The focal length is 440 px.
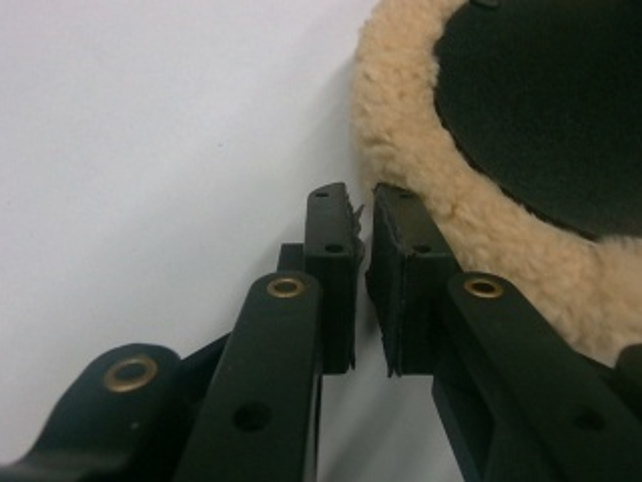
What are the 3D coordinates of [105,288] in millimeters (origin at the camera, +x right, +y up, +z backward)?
(-57, -12, -116)

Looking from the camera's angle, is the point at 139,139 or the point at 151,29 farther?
the point at 151,29

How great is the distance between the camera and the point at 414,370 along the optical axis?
8.3 centimetres

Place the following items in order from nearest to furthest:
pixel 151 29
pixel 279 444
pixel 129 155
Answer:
pixel 279 444 < pixel 129 155 < pixel 151 29

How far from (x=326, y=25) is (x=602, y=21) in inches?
3.53

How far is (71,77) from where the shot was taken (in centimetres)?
14.9

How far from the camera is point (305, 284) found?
76 mm

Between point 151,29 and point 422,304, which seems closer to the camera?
point 422,304

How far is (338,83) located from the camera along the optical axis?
0.145m

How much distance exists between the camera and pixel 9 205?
127mm

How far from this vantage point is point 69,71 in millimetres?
150

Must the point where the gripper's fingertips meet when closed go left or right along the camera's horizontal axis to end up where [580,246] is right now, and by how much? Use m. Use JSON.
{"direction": "right", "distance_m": 0.051}

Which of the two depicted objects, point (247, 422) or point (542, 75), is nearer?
point (247, 422)

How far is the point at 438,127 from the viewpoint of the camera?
0.109 m

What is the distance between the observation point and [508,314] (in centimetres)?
6.6

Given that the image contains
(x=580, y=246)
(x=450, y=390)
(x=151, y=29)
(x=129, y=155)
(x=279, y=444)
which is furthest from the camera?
(x=151, y=29)

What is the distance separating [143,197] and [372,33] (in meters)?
0.081

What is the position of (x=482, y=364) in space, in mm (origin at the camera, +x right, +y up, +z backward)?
(23, -17, -60)

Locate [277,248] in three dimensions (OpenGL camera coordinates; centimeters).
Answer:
(-1.2, -0.2, -11.9)

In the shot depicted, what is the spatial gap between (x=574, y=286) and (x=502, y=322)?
0.129 ft

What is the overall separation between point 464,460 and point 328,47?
135 millimetres

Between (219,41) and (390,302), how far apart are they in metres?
0.120

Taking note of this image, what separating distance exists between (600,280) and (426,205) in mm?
41

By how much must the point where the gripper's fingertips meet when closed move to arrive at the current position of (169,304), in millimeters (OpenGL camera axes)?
(-47, -21, -6)

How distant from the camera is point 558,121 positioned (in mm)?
108

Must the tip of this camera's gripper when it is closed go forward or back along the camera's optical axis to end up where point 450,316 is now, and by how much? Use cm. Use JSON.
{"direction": "back", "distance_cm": 3.6}

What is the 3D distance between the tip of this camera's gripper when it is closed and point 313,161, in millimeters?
33
